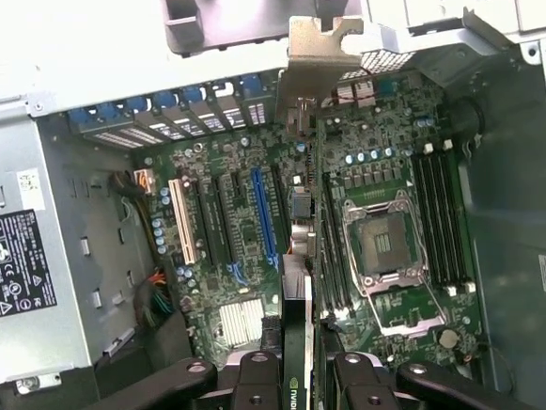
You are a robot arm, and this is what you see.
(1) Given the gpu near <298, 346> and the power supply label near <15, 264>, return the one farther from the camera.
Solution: That's the power supply label.
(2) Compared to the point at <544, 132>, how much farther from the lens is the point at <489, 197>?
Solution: The point at <489, 197> is 9.7 cm farther back.
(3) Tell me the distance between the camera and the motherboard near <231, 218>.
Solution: 38.4 cm, roughly.
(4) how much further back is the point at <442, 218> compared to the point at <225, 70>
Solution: Looks like 15.0 cm.
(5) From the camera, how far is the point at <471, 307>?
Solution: Depth: 38.5 cm.
